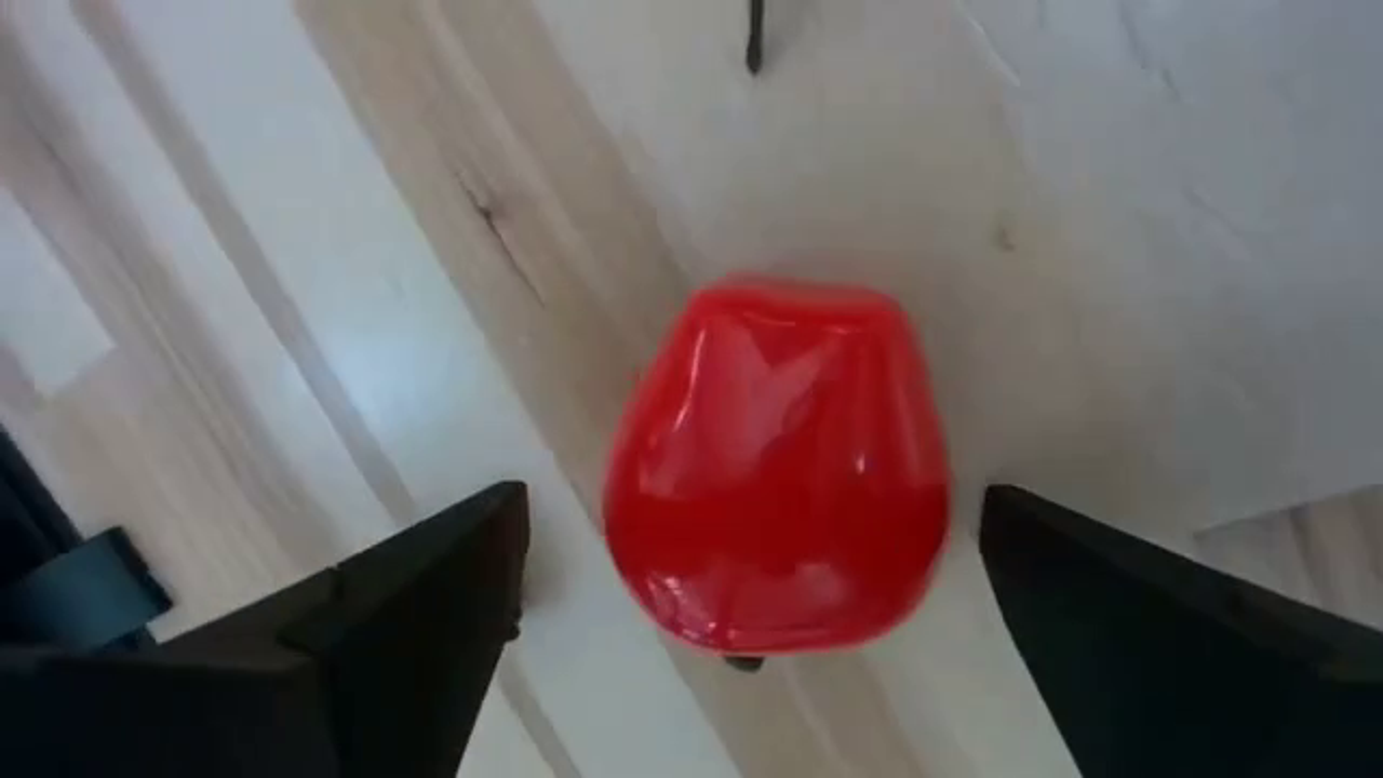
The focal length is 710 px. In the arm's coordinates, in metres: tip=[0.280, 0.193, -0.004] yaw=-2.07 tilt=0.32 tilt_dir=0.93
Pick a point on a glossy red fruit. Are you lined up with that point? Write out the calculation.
Glossy red fruit: at (779, 465)
Where the gripper would land: (762, 513)
Offset right in the picture: about 0.004 m
Offset up in the picture: about 0.013 m
Picture right, in the arm's axes = (cos(yaw), sin(yaw)) = (cos(-2.07), sin(-2.07)) = (-0.479, -0.878)
Picture up, in the arm's axes = (-sin(yaw), cos(yaw)) = (0.878, -0.479)
Move = offset right * picture right + offset up * picture up = 0.004 * (-0.479, -0.878) + 0.013 * (0.878, -0.479) = (0.009, -0.010) m
New position = tip + move = (0.280, 0.193) + (0.009, -0.010) = (0.289, 0.183) m
Length of the move = sqrt(0.009^2 + (-0.010)^2) = 0.013 m
Lined up (within 0.02 m)? 0.013 < 0.02, so yes
